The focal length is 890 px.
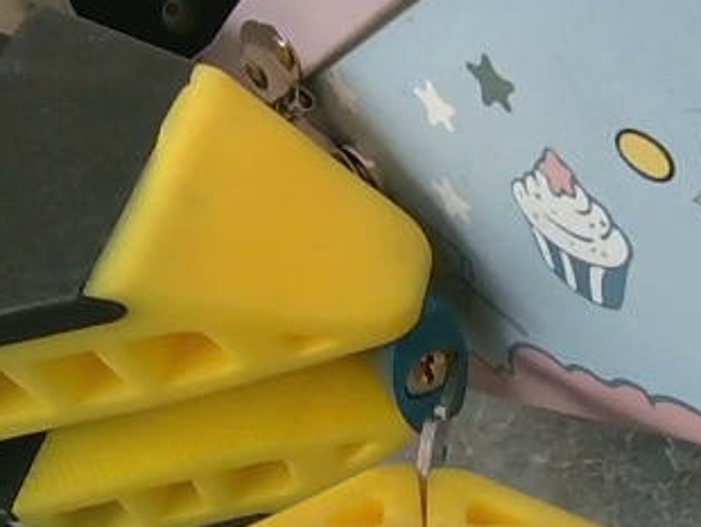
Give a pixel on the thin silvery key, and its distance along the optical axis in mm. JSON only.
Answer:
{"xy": [428, 442], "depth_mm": 120}

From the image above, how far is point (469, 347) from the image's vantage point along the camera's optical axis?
13.1 centimetres

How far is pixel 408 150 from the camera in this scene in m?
0.110

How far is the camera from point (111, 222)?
0.102 metres

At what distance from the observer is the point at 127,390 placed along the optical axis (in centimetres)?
10.9

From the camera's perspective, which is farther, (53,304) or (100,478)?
(100,478)

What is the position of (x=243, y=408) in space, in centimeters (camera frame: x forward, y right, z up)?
(12.1, -1.4, -1.9)

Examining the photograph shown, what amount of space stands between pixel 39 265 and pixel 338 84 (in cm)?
4.2

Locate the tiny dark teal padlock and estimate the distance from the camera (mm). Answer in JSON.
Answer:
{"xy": [435, 367], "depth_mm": 119}

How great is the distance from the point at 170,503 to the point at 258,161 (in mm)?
58

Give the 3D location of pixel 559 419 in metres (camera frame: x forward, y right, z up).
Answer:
(0.226, 0.053, -0.040)

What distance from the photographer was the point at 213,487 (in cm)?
13.3

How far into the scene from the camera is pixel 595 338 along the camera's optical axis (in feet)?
0.340

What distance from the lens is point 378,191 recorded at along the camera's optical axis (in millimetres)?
116

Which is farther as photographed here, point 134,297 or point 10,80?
point 10,80

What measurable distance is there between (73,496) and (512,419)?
5.48 inches

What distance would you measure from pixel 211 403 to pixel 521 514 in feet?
0.172

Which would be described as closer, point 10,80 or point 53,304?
point 53,304

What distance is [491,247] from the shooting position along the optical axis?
10.9 cm
